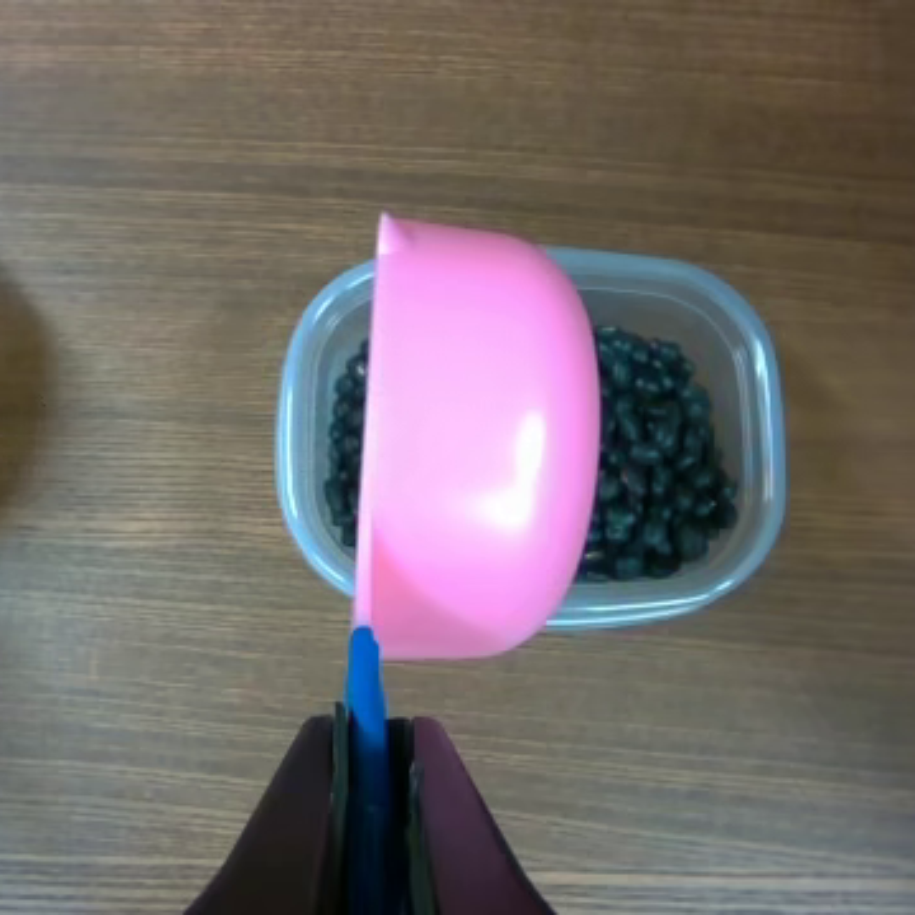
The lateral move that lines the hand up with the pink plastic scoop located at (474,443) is 0.013 metres to the right.
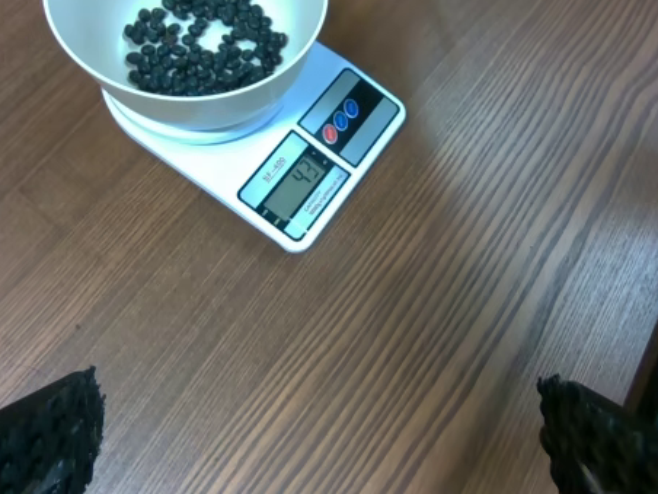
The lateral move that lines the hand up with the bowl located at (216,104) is 0.064 metres to the left.
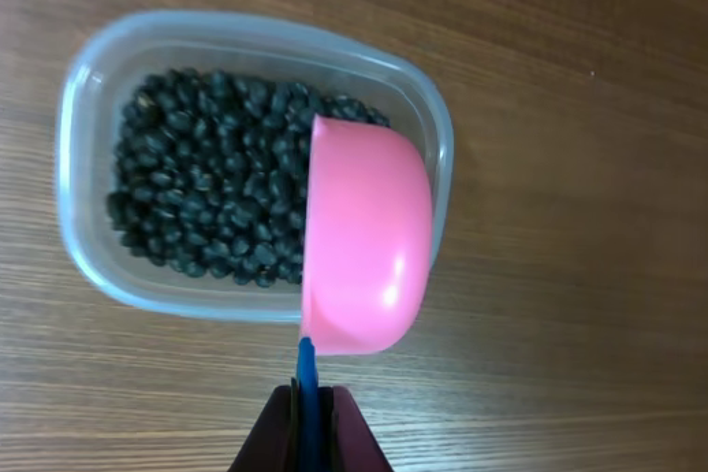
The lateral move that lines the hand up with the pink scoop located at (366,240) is 0.013 metres to the right.
